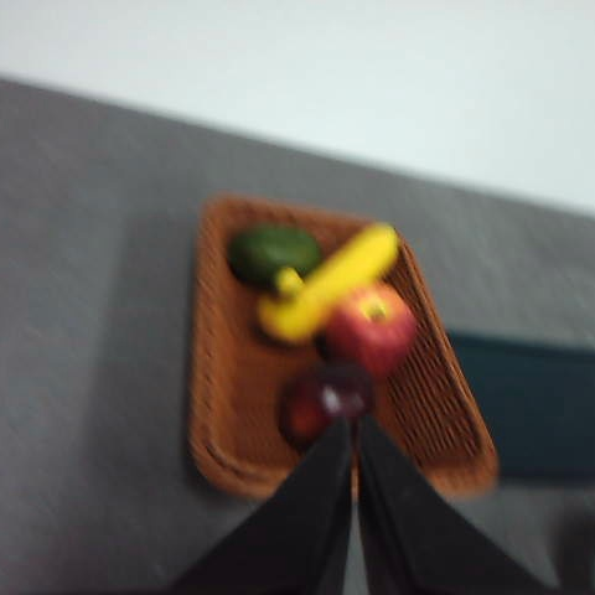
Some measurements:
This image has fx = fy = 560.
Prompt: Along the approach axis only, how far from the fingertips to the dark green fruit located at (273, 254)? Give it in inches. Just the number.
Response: 13.8

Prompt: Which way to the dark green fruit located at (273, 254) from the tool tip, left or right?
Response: left

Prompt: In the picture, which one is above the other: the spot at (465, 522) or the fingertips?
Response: the fingertips

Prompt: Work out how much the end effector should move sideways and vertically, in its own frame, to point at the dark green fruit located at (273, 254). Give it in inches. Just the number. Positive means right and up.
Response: [-2.7, -2.4]

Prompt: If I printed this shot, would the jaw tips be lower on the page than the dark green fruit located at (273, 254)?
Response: yes

